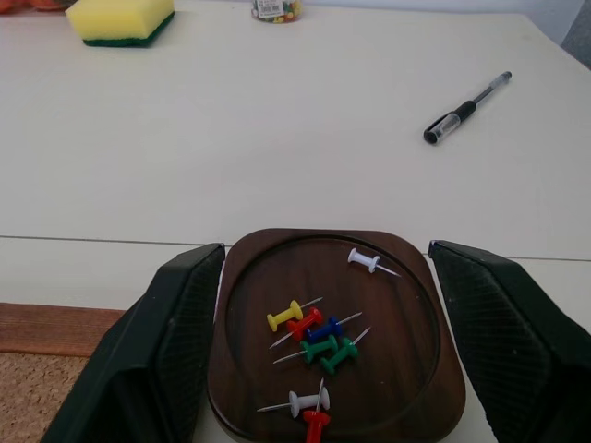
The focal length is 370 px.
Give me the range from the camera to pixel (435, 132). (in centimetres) 26.5 centimetres, roughly.
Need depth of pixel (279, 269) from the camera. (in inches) Looks like 7.1 inches.
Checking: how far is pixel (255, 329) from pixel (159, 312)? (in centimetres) It's about 10.0 centimetres.
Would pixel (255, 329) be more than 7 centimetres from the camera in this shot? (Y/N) Y.
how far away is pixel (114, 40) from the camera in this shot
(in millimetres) Depth: 378 millimetres.
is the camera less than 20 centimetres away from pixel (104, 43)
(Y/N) N.
